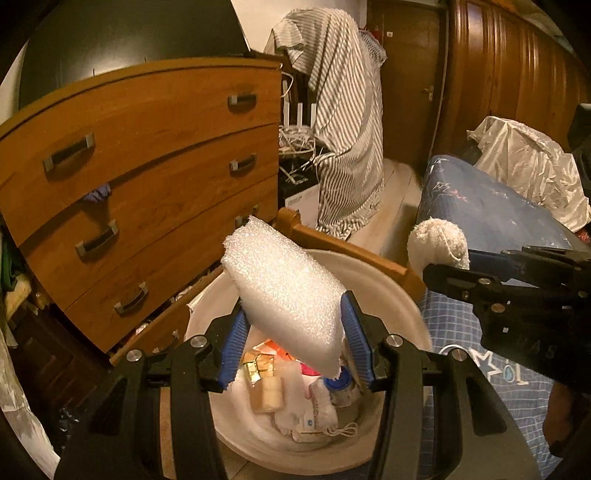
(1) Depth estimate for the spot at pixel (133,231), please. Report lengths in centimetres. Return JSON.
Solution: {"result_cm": 39.1}
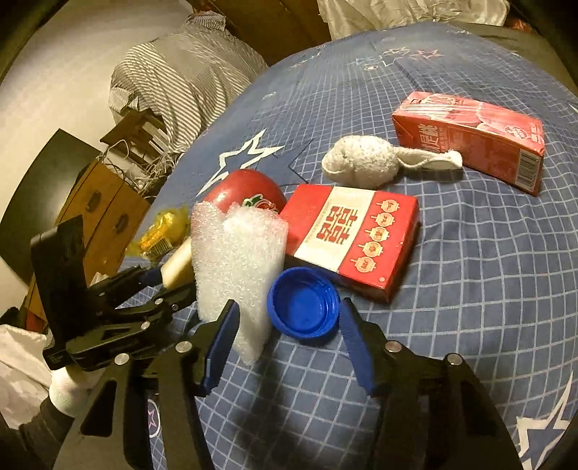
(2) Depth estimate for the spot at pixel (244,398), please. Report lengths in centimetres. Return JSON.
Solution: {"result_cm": 13.0}
